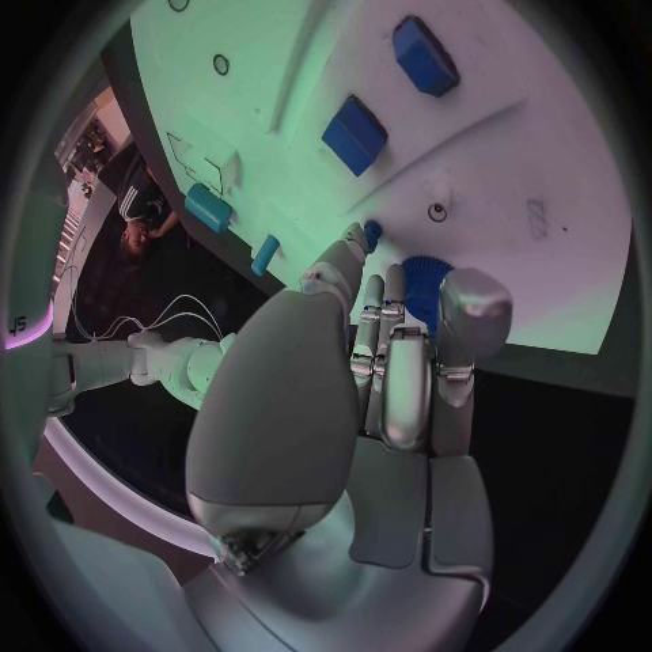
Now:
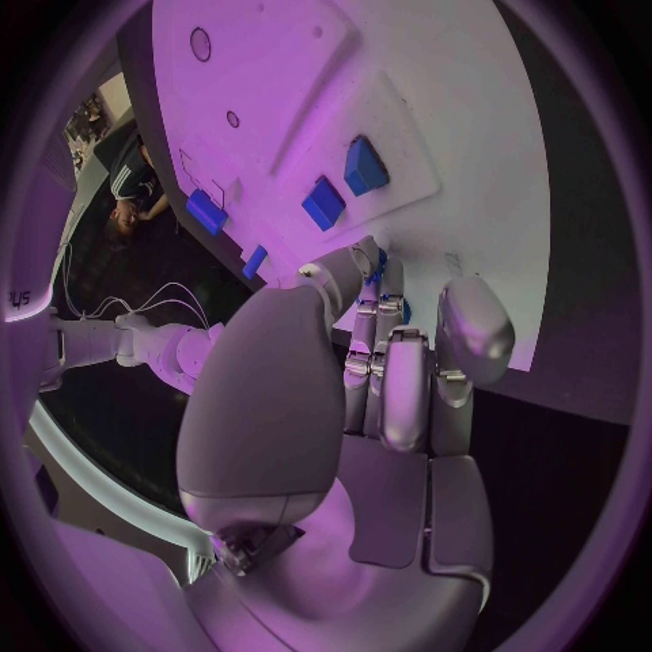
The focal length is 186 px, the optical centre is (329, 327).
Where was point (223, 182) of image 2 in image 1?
[218, 158]
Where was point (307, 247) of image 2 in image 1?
[327, 225]
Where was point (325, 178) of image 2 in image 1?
[354, 98]
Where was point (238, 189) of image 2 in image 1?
[238, 169]
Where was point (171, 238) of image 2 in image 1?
[183, 253]
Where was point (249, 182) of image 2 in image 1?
[249, 153]
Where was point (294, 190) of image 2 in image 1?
[307, 141]
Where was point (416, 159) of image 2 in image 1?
[494, 49]
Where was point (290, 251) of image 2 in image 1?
[306, 237]
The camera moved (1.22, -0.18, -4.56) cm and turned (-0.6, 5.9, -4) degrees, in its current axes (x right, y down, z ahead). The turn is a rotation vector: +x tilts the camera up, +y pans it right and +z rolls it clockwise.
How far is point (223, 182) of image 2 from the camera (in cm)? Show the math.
Match in image 1: (218, 158)
Lens distortion: too large to triangulate
Depth by eye ≈ 14.8 cm
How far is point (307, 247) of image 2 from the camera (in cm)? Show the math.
Match in image 1: (327, 225)
Lens distortion: too large to triangulate
Depth by eye ≈ 19.3 cm
